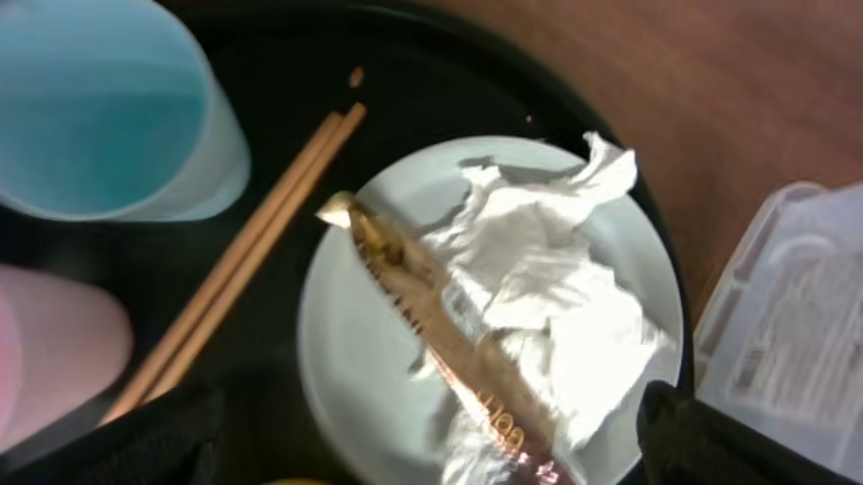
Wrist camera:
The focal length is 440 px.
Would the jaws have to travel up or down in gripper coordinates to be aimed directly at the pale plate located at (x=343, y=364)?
Down
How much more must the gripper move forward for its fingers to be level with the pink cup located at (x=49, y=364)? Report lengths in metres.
Around 0.04 m
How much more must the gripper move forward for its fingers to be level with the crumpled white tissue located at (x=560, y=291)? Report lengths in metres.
Around 0.09 m
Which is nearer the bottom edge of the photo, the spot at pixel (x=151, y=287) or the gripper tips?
The gripper tips
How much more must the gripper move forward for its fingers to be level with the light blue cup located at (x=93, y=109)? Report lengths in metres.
Around 0.10 m
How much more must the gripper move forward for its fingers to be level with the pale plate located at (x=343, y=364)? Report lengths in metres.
Around 0.10 m
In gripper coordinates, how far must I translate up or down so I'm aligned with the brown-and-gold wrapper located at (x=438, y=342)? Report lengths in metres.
Down: 0.05 m
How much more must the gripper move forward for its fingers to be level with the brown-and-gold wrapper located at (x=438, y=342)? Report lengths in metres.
Around 0.08 m
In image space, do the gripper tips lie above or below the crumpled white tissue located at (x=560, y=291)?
Below
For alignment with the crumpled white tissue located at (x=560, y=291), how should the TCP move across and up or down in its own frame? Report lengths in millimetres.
Right: 56 mm and down: 25 mm
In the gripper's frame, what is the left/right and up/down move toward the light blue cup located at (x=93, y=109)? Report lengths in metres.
Left: 0.13 m and up: 0.05 m
